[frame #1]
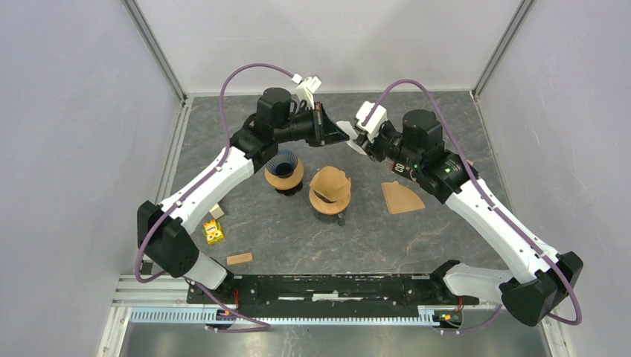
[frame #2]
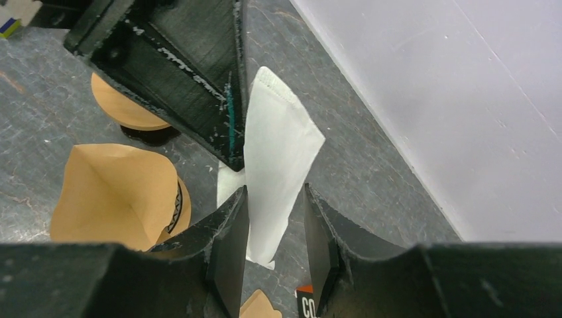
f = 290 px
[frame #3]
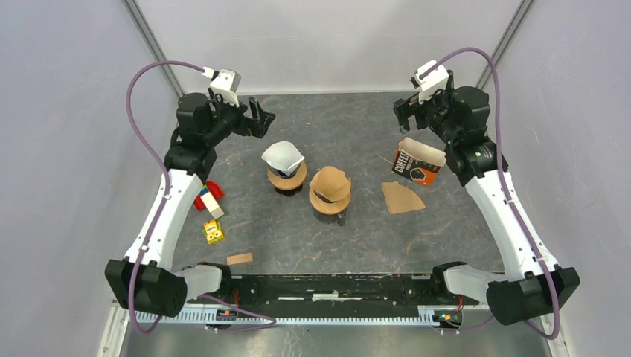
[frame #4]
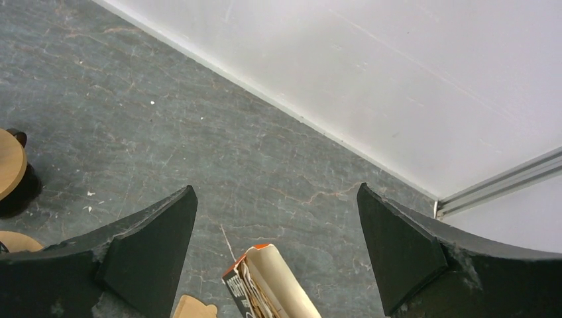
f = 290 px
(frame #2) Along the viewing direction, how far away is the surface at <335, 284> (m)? ~0.071 metres
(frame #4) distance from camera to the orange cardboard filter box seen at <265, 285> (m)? ~0.355 metres
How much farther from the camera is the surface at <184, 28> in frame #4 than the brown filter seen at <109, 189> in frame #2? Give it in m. 0.346 metres
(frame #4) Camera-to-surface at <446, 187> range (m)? ~0.640 metres
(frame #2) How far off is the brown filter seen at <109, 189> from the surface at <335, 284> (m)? ~0.270 metres
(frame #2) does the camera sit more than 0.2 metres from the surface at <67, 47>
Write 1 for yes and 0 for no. 0
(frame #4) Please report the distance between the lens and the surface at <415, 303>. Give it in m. ~0.089 metres
